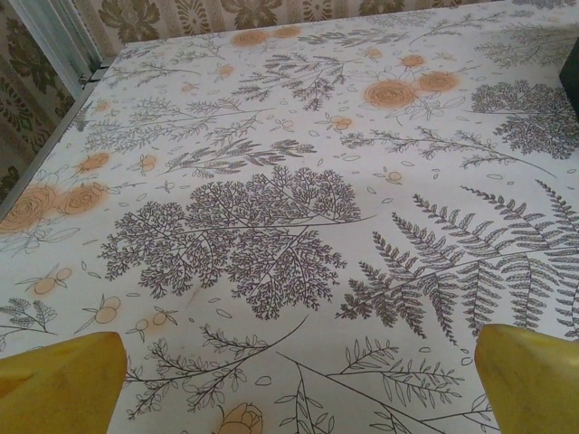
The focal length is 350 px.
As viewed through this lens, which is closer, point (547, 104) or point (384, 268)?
point (384, 268)

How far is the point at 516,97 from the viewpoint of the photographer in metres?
0.260

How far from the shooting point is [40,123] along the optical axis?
1.243 feet

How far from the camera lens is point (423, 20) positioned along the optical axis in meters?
0.356

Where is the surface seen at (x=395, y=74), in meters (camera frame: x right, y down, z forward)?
(0.088, -0.122, 0.298)

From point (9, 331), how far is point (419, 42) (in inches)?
14.91

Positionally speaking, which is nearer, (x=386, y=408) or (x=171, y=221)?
(x=386, y=408)

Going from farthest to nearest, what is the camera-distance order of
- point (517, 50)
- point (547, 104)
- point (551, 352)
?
point (517, 50) > point (547, 104) > point (551, 352)

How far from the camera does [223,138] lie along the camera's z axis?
268 mm

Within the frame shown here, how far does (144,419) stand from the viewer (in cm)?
14.9

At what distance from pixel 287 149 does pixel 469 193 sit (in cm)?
12.2

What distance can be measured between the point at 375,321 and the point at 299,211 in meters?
0.080

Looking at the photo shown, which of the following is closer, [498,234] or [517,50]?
[498,234]

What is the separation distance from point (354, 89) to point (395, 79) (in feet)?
0.121

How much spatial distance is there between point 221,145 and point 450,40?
0.237m

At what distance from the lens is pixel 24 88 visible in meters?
0.363

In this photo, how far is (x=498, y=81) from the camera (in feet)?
0.902

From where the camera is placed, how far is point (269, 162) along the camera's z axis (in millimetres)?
245

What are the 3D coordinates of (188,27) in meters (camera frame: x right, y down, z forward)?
(-0.122, -0.223, 0.409)

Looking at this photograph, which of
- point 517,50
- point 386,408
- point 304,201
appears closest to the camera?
point 386,408

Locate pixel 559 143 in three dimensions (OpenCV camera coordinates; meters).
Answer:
(0.172, -0.048, 0.225)

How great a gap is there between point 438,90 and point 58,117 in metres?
0.407

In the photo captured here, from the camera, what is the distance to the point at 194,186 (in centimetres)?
23.8
